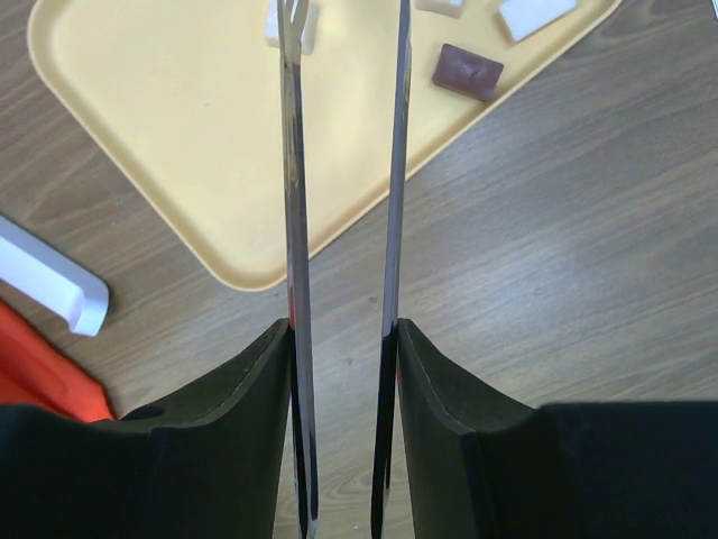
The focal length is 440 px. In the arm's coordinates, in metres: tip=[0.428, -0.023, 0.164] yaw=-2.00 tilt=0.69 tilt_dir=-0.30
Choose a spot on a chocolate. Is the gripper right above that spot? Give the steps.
Chocolate: at (465, 72)
Where the gripper would land: (374, 261)
Gap right in the image ≈ 0.052 m
Gap up in the image ≈ 0.110 m
Image right, in the arm's axes = (cos(yaw), sin(yaw)) = (cos(-2.00), sin(-2.00)) = (-0.416, -0.909)
Image up, in the arm's axes = (-sin(yaw), cos(yaw)) = (0.909, -0.416)
Move = gap right × image right + gap up × image up = 0.052 × (-0.416, -0.909) + 0.110 × (0.909, -0.416) = (0.078, -0.093) m
Goal = tip + move = (0.428, -0.023) + (0.078, -0.093) = (0.506, -0.116) m
Distance to move = √(0.078² + (-0.093)²) = 0.121 m
Lined up (within 0.02 m)? 0.121 ≥ 0.02, so no
